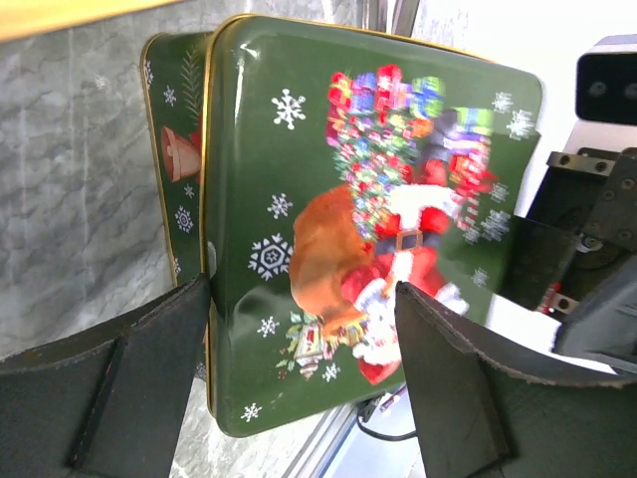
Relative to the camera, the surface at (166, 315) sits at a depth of 10.7 centimetres.
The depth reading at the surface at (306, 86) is 12.7 centimetres.
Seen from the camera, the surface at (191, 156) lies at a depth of 13.7 centimetres.
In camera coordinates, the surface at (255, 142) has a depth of 12.6 centimetres.
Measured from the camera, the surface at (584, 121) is 23.8 centimetres away.
